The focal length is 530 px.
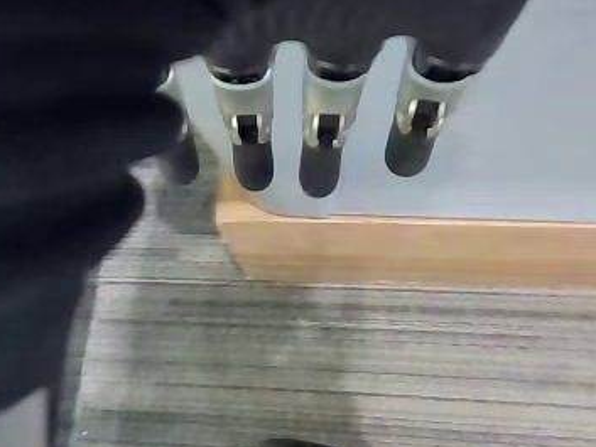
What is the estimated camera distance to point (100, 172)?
72 mm

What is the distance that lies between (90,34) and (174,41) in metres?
0.013

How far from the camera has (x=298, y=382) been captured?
542 millimetres

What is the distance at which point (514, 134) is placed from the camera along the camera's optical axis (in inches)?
10.48

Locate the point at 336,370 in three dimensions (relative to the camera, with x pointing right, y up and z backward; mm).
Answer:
(38, -149, -543)

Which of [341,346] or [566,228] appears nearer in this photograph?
[566,228]

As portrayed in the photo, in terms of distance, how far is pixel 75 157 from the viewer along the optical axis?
0.066 metres

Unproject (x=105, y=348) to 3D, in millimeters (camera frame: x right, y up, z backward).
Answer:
(-212, -137, -567)

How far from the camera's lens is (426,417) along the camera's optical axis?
0.526 metres

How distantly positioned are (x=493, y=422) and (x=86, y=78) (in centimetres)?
54.4

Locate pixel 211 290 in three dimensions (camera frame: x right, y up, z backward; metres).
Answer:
(-0.095, -0.074, -0.573)

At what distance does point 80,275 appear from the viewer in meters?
0.078

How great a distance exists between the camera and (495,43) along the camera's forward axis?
0.355 ft

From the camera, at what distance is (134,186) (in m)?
0.082

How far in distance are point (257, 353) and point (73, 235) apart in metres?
0.498

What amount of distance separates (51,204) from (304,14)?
0.177 feet

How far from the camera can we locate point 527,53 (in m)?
0.206

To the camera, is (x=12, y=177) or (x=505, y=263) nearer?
(x=12, y=177)

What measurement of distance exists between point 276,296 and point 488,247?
0.729ft

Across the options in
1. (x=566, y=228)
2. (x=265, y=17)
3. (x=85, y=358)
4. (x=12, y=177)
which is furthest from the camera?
(x=85, y=358)

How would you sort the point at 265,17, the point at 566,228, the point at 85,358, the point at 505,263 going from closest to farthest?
1. the point at 265,17
2. the point at 566,228
3. the point at 505,263
4. the point at 85,358

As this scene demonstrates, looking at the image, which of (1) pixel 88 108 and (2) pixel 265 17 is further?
(2) pixel 265 17

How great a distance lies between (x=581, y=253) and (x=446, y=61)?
387 mm
